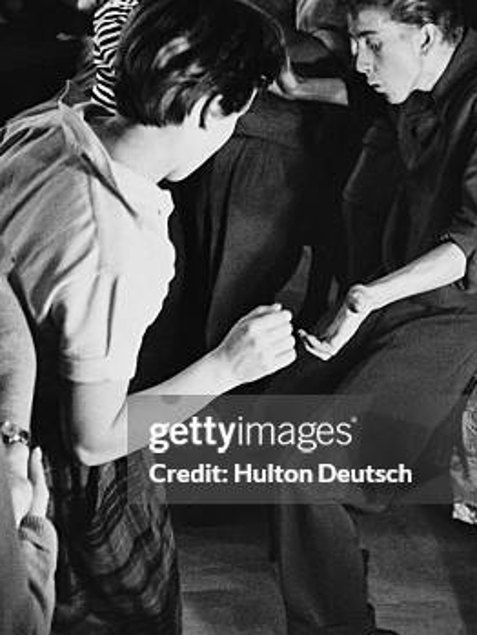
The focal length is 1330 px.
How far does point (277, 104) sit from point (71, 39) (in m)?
0.34

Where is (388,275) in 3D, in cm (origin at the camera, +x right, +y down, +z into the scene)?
(25, -7, 221)

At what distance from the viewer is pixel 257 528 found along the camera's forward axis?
2245mm

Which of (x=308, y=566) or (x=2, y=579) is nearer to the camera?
(x=2, y=579)

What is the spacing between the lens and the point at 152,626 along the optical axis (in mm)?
2144

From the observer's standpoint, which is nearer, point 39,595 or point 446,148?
point 39,595

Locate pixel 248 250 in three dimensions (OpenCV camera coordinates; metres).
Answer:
(0.02, -0.11, 2.14)

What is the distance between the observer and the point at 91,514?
6.68ft

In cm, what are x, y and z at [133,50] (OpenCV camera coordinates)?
(-15, -38, 186)

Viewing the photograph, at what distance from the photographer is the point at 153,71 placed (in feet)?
6.05

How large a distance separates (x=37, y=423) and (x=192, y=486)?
370mm

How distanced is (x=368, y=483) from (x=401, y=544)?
0.46 ft

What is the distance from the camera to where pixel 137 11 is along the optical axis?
1.92 m

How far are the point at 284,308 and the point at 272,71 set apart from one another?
0.41m

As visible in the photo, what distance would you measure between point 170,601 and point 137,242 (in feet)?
2.08

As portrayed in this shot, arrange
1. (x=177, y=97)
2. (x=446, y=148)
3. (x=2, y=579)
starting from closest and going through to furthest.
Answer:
(x=2, y=579) → (x=177, y=97) → (x=446, y=148)

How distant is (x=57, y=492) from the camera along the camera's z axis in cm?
201

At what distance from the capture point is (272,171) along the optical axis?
2.14m

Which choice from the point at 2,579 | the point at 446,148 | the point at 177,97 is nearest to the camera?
the point at 2,579

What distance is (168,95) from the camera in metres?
1.84

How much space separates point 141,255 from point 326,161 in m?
0.44

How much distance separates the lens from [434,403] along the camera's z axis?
7.63 ft

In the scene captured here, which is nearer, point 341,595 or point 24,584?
point 24,584
